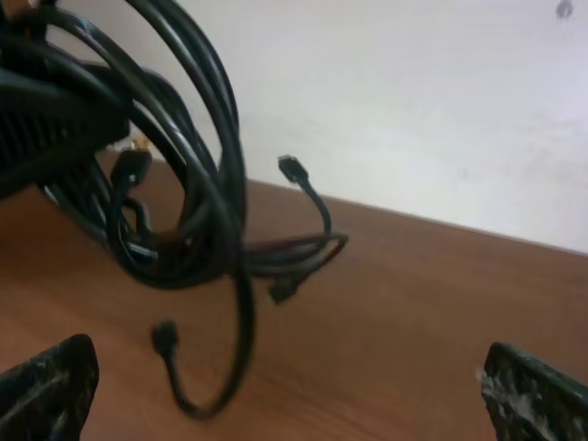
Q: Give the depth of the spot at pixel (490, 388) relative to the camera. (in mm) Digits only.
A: 92
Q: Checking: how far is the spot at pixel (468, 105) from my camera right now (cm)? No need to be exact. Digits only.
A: 57
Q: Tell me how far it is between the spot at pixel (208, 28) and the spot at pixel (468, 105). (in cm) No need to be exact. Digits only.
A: 47
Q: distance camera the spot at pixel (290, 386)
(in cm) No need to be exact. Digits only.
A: 44
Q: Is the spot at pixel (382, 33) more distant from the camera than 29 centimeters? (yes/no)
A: yes
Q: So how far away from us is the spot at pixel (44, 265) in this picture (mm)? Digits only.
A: 648
